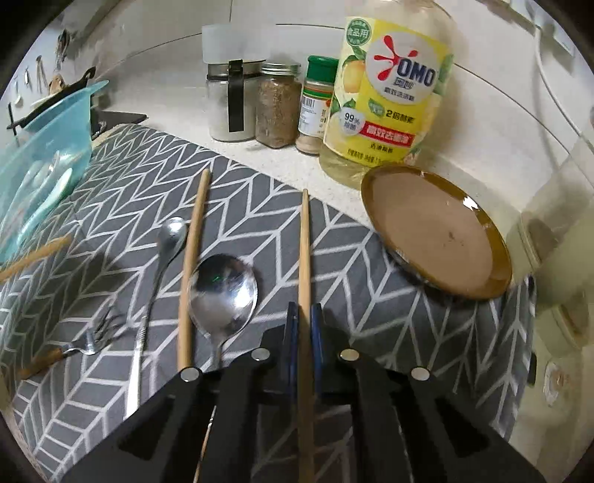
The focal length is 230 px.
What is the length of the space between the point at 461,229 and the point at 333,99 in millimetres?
164

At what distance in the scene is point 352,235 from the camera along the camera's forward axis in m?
0.167

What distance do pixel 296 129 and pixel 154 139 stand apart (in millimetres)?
192

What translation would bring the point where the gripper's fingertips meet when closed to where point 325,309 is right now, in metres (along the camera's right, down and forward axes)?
(0.012, -0.003, 0.002)

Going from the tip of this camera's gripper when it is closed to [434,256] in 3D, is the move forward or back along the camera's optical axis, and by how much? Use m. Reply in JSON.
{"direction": "forward", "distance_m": 0.029}

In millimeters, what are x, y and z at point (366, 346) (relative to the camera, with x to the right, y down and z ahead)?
(36, 54, 119)

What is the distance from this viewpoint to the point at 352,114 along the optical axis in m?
0.157

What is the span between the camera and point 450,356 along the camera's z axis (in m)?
0.117

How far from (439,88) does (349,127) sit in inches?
3.43

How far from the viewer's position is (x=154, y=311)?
0.114m

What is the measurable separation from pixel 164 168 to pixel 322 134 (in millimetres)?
172

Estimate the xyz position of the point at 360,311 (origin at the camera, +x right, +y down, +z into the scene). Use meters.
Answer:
(0.035, 0.035, 0.133)

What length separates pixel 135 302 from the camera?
0.376 feet

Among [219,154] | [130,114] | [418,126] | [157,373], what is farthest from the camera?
[130,114]

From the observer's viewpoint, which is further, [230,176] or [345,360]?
[230,176]

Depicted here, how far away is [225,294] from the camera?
0.123 meters

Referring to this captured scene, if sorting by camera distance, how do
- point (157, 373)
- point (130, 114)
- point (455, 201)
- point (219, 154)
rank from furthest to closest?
1. point (130, 114)
2. point (219, 154)
3. point (455, 201)
4. point (157, 373)

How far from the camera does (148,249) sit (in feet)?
0.458

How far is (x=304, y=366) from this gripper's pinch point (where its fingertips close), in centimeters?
3.3

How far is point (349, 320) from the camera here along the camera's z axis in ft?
0.422

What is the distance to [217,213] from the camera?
168mm

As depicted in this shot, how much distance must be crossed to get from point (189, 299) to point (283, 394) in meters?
0.082

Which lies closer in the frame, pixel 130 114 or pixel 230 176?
pixel 230 176

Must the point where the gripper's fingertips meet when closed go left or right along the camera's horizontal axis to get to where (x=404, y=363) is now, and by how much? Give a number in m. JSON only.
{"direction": "right", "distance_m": 0.059}

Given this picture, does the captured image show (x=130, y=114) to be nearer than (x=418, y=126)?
No

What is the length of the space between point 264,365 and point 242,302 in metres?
0.056

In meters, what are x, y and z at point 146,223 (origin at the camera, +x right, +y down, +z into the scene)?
(-0.129, -0.024, 0.154)
